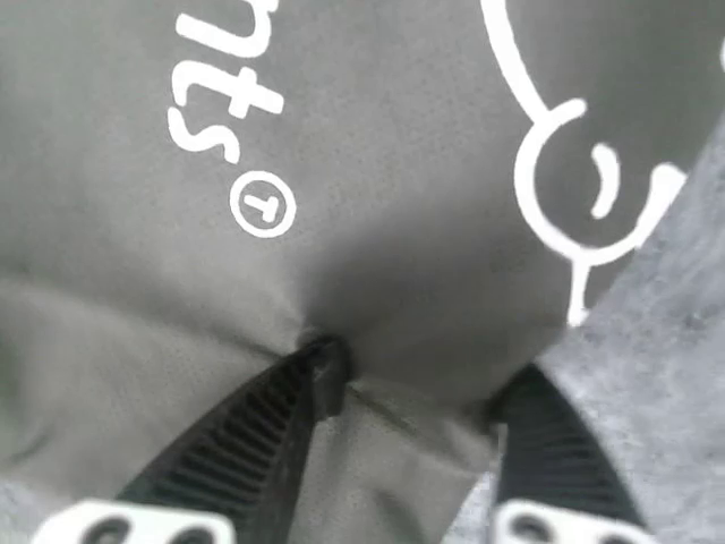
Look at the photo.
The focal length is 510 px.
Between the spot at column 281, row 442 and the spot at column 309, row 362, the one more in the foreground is the spot at column 281, row 442.
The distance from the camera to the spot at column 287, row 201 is 12 centimeters.
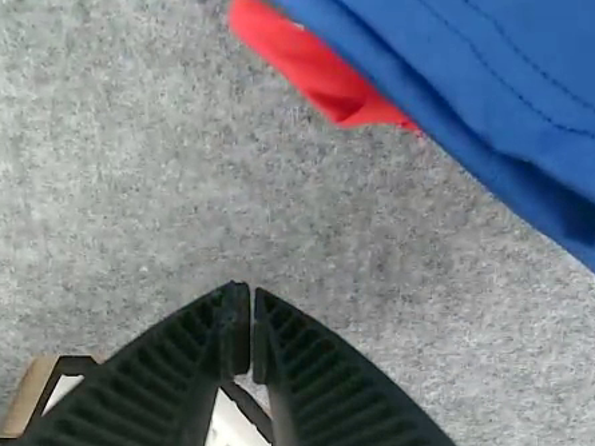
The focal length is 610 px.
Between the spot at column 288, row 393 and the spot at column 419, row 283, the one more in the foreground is the spot at column 288, row 393.
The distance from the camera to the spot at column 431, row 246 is 22 centimeters.
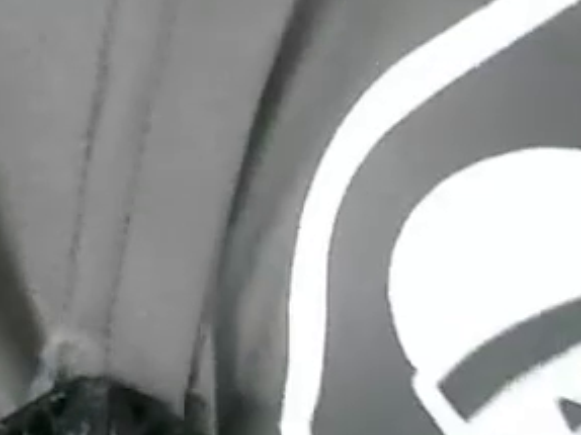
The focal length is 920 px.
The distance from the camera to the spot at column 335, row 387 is 13 centimeters.
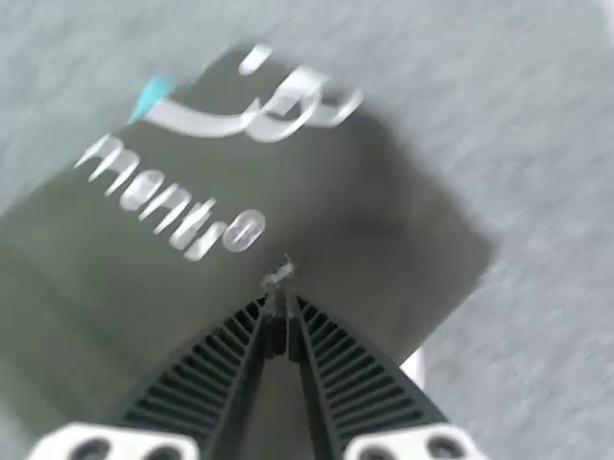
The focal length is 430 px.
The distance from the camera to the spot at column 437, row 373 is 25 centimeters.
